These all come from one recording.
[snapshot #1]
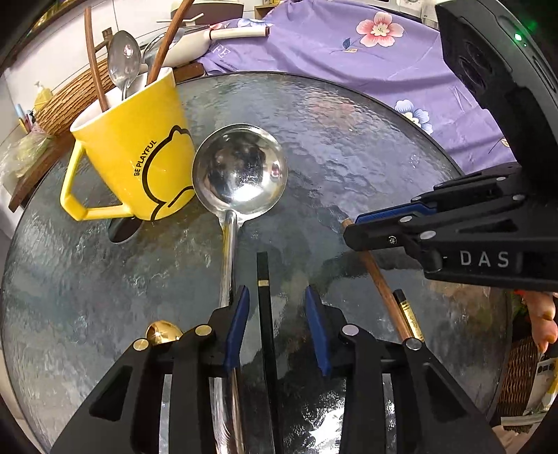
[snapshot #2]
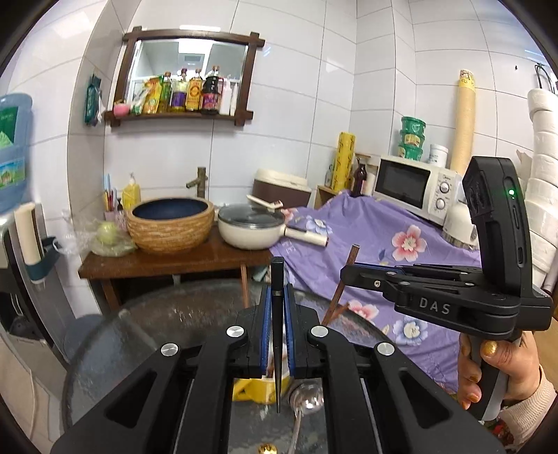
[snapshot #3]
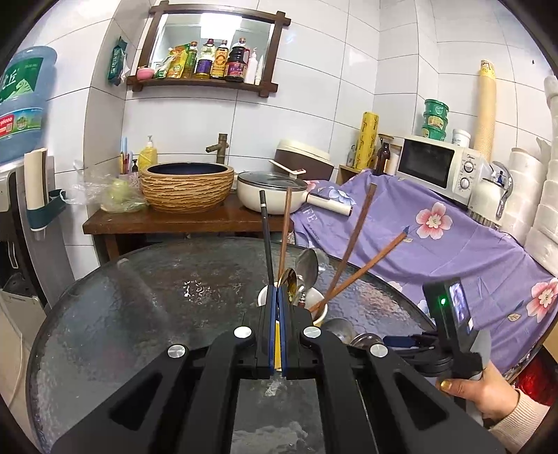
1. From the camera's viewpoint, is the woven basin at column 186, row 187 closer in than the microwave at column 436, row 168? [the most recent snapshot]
Yes
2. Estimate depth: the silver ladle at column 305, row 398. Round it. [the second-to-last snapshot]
Around 28 centimeters
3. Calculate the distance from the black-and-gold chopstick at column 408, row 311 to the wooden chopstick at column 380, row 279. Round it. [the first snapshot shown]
Around 3 centimeters
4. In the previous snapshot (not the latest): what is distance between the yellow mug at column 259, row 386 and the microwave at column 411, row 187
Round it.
Around 100 centimeters
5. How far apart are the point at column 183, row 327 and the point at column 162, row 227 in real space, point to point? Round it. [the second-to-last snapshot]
Around 36 centimeters
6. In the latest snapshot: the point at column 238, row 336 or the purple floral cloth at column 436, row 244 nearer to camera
The point at column 238, row 336
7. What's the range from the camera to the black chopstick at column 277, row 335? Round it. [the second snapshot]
Around 12 centimeters
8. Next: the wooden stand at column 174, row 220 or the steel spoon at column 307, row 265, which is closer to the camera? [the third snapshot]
The steel spoon
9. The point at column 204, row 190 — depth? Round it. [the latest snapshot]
Around 68 centimeters
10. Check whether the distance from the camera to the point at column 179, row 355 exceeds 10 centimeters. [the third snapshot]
No
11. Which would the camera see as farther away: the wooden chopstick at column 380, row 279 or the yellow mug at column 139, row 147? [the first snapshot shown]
The wooden chopstick
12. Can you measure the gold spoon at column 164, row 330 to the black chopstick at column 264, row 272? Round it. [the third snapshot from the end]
Around 7 centimeters
